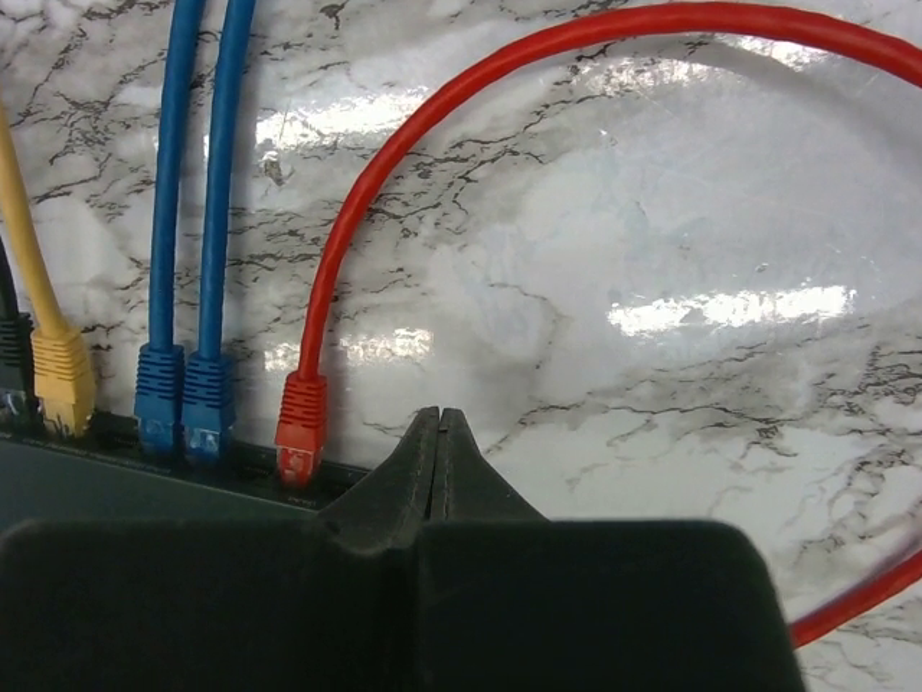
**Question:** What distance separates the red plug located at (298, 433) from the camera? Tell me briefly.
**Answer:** Somewhere near 164 millimetres.

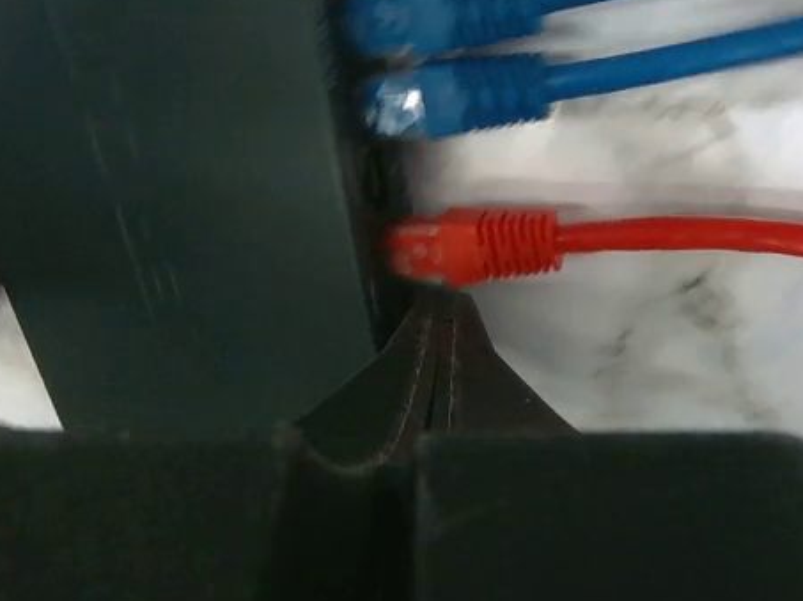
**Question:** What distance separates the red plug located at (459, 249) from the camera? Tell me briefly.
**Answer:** Somewhere near 128 millimetres.

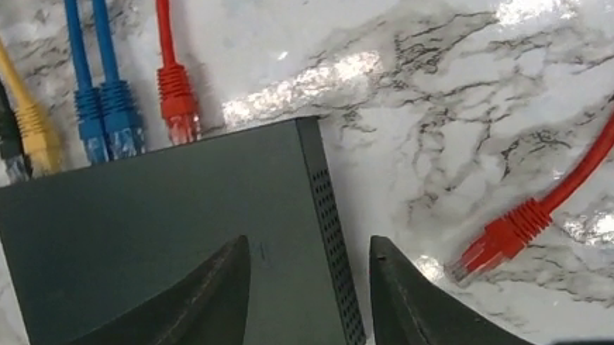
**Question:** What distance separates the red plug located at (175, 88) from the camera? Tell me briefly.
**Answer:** Somewhere near 228 millimetres.

